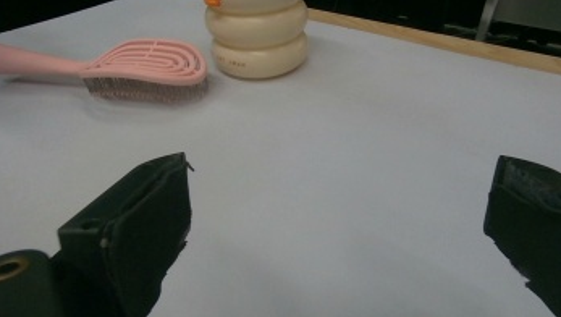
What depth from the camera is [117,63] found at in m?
0.336

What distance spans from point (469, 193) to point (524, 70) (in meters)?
0.206

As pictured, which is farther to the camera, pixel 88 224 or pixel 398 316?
pixel 398 316

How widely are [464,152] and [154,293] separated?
240 mm

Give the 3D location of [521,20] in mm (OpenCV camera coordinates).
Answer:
(1016, -583, 1404)

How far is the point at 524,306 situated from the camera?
0.535 feet

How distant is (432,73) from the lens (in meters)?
0.344

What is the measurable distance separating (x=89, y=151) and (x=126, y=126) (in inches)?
1.43

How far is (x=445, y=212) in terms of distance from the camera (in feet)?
0.689

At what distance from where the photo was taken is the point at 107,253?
0.062 m

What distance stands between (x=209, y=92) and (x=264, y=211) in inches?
6.38

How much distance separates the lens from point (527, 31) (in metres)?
1.688

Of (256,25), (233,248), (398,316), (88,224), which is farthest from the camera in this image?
(256,25)

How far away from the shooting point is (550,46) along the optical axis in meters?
1.679

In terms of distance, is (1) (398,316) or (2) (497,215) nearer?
(2) (497,215)

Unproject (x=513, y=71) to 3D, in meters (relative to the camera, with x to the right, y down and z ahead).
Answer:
(0.235, -0.087, 0.338)

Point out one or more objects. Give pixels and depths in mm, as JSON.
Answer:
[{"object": "cream ringed cup", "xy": [238, 65], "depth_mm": 341}]

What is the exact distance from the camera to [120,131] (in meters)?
0.300
